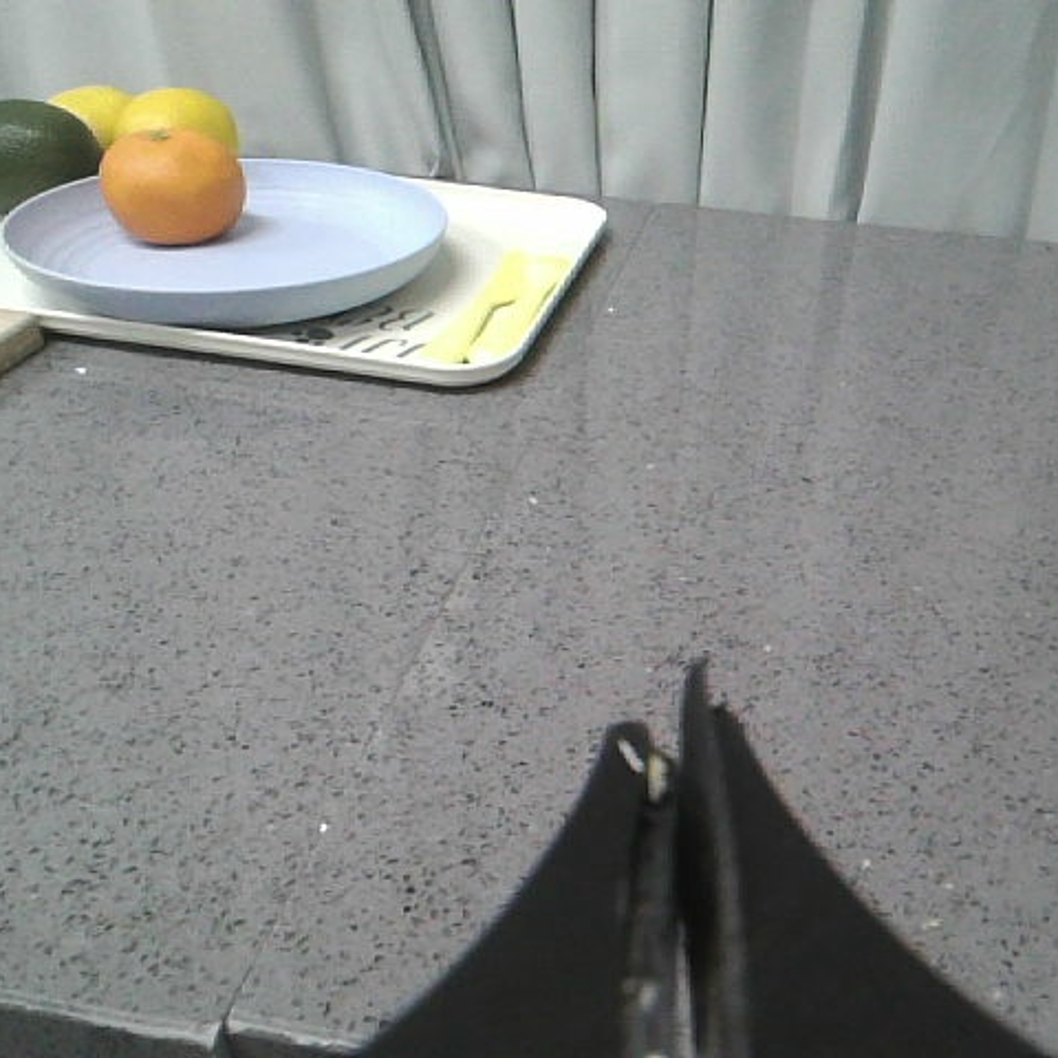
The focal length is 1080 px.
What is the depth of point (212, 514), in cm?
41.4
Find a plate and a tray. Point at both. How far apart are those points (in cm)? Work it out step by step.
Plate: at (331, 236), depth ≈ 67.3 cm
Tray: at (508, 263), depth ≈ 64.2 cm
Offset across the image ≈ 11.5 cm
Depth offset = 67.3 - 64.2 = 3.1 cm
Distance = sqrt(offset across the image^2 + depth offset^2) = sqrt(11.5^2 + 3.1^2) = 11.9 cm
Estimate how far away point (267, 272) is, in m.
0.62
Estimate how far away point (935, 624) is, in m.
0.39
